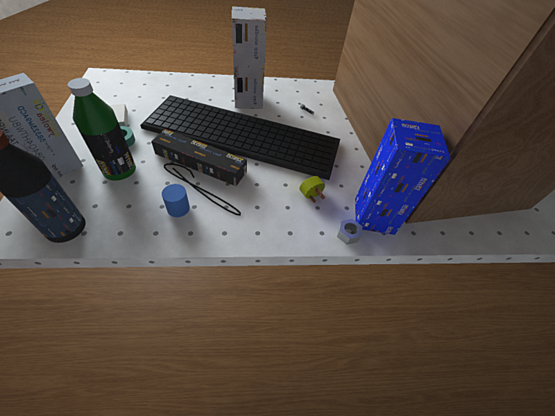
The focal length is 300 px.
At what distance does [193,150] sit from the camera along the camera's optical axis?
0.590 meters

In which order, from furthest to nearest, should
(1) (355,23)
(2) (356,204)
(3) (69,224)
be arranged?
(1) (355,23) → (2) (356,204) → (3) (69,224)

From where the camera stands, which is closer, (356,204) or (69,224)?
(69,224)

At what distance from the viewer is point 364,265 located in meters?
1.339

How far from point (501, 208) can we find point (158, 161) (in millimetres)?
698

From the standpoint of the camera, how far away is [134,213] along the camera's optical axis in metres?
0.530

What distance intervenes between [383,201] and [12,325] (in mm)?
1340

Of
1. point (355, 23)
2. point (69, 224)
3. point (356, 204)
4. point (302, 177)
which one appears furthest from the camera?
point (355, 23)

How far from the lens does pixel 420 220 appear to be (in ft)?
1.864

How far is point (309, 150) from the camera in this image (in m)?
0.648

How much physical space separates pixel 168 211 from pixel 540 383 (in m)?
1.443

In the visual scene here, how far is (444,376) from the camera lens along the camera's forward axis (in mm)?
1083

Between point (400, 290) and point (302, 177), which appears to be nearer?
point (302, 177)

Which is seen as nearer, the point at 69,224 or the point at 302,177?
the point at 69,224

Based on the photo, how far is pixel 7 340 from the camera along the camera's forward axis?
1.038 meters

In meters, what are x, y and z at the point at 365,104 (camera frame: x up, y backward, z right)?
(0.232, -0.664, 0.197)

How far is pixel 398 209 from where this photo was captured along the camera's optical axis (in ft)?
1.610

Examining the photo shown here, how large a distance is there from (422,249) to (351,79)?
0.438 m

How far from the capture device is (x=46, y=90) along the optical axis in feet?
6.350

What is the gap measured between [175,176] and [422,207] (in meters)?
0.469

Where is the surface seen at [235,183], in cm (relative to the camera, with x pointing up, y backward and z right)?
(4.8, -58.1, -8.2)

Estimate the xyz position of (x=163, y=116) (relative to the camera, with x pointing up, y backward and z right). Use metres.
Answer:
(0.208, -0.677, -0.260)

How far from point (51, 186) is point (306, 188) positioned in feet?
1.312
